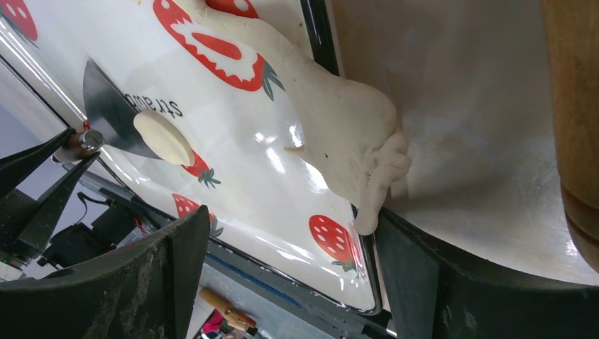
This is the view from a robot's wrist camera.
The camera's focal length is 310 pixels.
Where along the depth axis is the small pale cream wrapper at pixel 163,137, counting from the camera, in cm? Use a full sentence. From the lens, the small pale cream wrapper at pixel 163,137 is about 22.0 cm away.
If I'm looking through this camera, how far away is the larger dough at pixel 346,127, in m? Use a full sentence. The larger dough at pixel 346,127 is at a depth of 0.090 m.
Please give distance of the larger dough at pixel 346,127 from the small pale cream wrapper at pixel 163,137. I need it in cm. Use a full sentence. Measured point to point, the larger dough at pixel 346,127 and the small pale cream wrapper at pixel 163,137 are 17.1 cm apart.
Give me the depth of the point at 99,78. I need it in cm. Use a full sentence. The camera is separated from the point at 99,78 by 22.2 cm.
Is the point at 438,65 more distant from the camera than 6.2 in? No
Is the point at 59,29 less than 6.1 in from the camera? No
